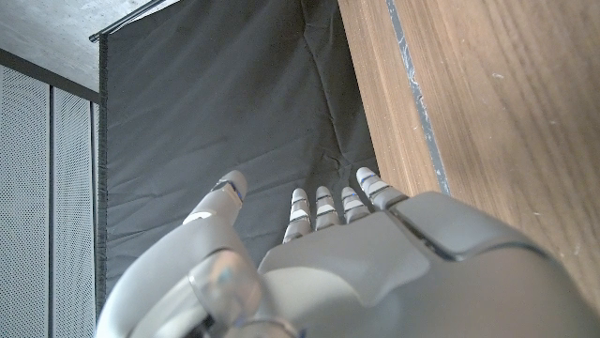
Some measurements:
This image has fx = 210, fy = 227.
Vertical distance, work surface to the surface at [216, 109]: 399 millimeters.
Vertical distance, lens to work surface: 116 millimeters.
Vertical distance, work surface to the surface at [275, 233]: 271 millimeters.
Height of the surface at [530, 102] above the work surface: 0 millimeters.
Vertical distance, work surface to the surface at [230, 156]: 369 millimeters.
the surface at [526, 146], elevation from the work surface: 0 millimeters.
